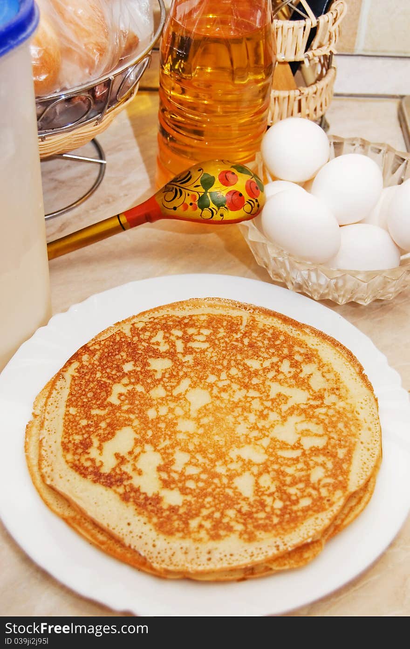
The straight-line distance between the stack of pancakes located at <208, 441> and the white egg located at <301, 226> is 179 mm.
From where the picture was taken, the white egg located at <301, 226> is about 719 mm away.
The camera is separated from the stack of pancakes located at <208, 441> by 628 mm.
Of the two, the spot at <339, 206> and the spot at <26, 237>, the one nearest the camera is the spot at <26, 237>.
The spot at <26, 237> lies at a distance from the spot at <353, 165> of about 256 mm.
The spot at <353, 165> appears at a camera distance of 754 mm.
